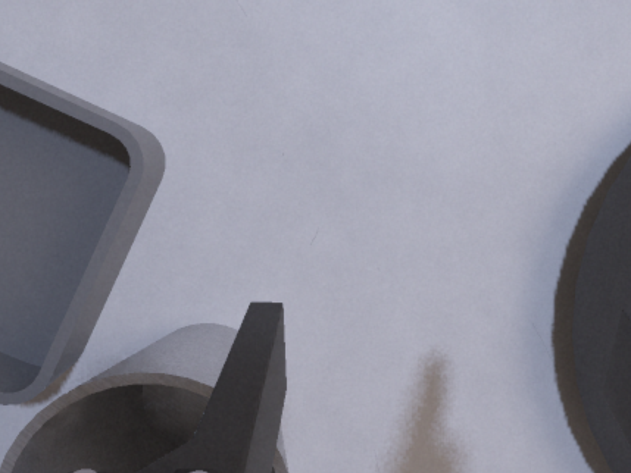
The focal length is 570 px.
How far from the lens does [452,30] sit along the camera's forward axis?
0.707ft

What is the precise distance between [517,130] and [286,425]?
0.152 meters

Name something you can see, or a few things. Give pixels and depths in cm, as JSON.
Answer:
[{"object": "tray", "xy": [6, 218], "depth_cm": 22.6}, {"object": "cup", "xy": [125, 431], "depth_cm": 22.0}]

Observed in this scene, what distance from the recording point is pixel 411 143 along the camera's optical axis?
222 millimetres

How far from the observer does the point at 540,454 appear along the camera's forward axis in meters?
0.241

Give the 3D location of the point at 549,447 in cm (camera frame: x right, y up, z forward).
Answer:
(9.9, -8.9, 24.1)

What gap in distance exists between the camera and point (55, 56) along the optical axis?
219 mm

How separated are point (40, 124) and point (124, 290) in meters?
0.070

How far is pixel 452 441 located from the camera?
0.789 ft

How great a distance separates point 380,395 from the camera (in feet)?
0.780

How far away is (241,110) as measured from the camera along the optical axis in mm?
221

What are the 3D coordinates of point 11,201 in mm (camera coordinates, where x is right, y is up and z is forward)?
(-113, 14, 225)

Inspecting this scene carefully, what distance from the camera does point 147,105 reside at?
22.2cm
